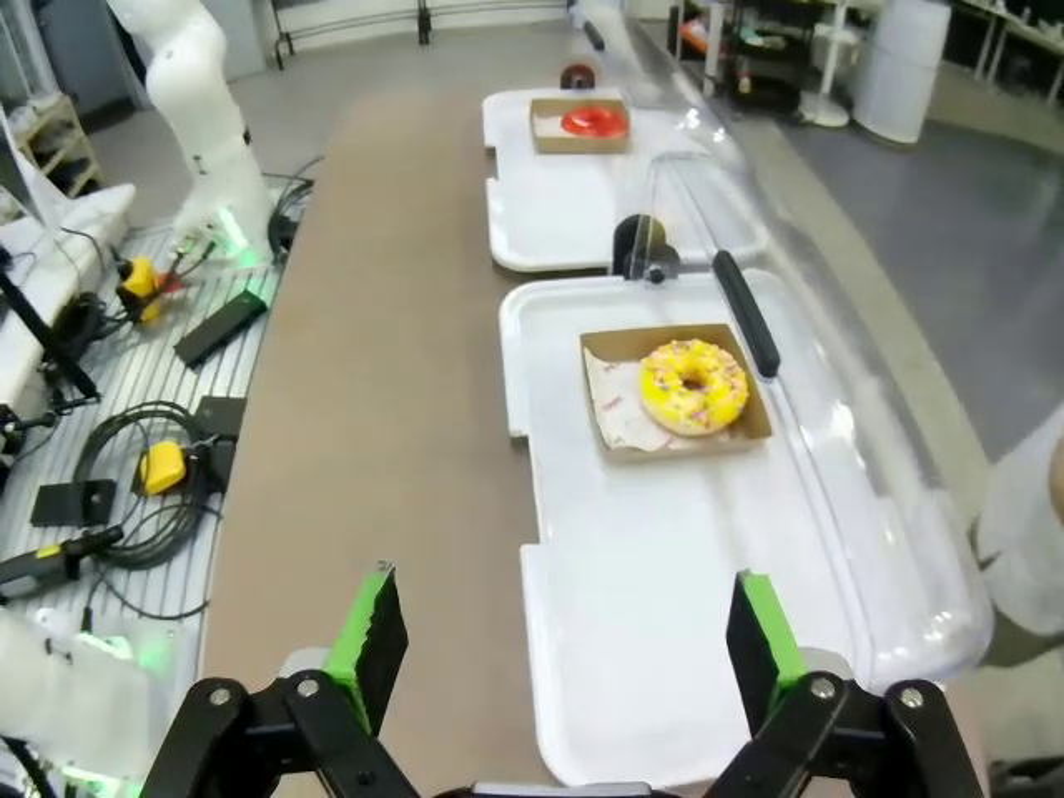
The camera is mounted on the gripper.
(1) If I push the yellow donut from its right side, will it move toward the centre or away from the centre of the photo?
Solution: toward the centre
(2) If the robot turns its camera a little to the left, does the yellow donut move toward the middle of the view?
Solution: no
